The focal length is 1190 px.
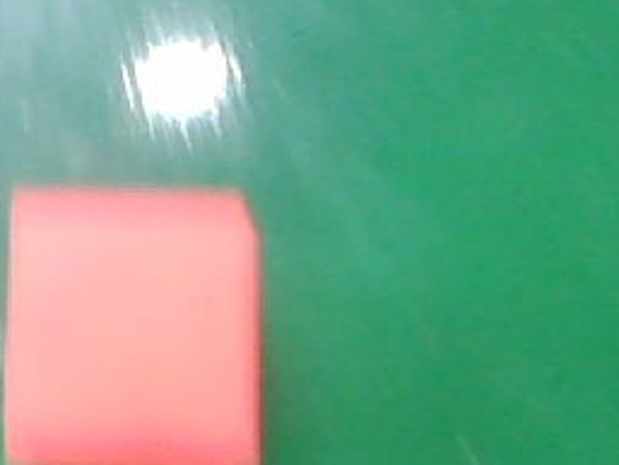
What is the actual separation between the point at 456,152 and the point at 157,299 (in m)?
0.072

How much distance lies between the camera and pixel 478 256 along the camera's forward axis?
0.220 m

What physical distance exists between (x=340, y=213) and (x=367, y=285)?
14mm

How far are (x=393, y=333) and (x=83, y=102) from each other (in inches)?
2.78

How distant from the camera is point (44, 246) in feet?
0.580

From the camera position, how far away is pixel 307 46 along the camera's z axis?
0.226 meters

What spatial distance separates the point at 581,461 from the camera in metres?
0.212

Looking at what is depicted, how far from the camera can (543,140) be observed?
22.7cm

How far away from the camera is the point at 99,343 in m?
0.174

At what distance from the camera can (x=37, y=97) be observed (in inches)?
8.52

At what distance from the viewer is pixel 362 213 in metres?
0.219

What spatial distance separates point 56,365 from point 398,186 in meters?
0.078

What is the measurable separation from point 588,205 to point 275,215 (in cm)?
5.6

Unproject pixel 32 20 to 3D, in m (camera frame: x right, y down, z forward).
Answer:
(-0.052, -0.040, 0.220)

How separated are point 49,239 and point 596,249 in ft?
0.331

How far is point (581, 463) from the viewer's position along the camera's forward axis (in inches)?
8.34

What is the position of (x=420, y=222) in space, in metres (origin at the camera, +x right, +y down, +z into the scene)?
(0.020, -0.002, 0.220)

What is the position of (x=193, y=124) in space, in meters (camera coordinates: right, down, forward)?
(-0.021, -0.020, 0.219)
